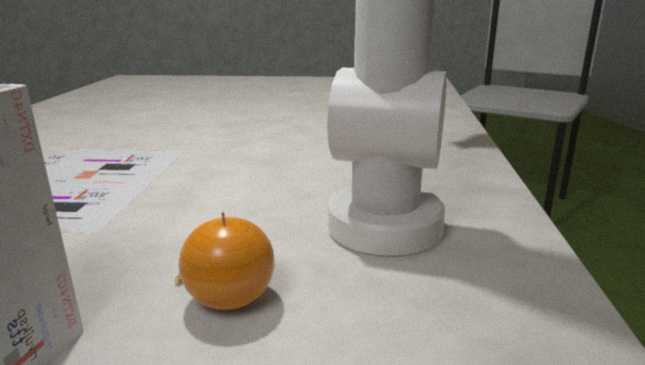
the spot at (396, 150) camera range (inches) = 18.4
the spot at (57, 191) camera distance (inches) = 26.1
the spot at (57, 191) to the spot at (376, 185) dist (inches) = 17.5
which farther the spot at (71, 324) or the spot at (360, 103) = spot at (360, 103)
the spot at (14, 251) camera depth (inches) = 12.6
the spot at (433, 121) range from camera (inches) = 17.5
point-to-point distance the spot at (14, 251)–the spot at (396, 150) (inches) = 12.5
